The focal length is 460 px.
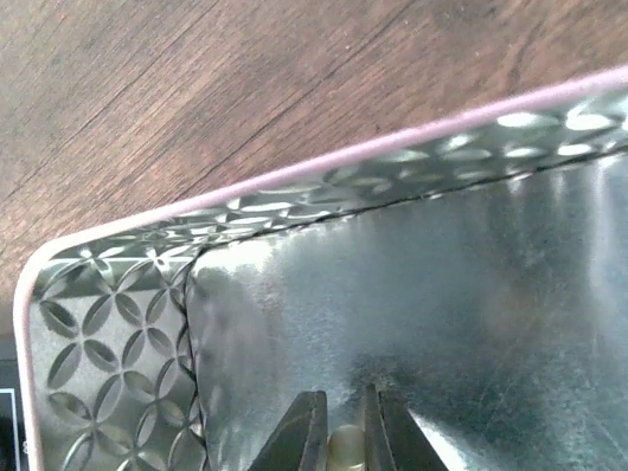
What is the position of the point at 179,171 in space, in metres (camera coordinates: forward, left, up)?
(0.133, 0.038, 0.018)

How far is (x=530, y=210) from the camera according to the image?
92 mm

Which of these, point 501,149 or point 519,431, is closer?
point 501,149

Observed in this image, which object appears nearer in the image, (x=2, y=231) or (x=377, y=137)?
(x=377, y=137)

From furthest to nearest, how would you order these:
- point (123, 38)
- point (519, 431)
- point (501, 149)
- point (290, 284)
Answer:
point (123, 38) → point (290, 284) → point (519, 431) → point (501, 149)

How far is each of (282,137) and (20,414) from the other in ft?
0.352

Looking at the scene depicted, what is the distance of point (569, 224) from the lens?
0.292 ft

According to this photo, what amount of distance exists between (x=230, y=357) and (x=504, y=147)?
85 millimetres

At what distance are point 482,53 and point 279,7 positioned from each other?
0.054 m

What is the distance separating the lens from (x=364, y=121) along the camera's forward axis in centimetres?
11.0

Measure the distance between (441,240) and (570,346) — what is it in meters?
0.033

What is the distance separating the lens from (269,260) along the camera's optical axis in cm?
11.6

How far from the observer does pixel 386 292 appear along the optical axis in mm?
104

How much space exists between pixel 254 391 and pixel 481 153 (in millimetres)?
81

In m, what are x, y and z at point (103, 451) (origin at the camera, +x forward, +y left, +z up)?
(0.092, 0.042, -0.043)

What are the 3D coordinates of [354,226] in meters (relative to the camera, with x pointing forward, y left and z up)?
(0.108, -0.010, 0.002)

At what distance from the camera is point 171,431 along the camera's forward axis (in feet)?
0.364

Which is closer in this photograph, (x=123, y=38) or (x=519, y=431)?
(x=519, y=431)

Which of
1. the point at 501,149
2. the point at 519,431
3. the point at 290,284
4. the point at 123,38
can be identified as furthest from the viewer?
the point at 123,38

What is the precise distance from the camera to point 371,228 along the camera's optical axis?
10.6 centimetres

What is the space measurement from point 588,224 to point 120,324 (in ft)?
0.330

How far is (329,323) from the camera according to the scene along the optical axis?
0.359ft

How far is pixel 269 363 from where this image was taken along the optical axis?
0.379 feet
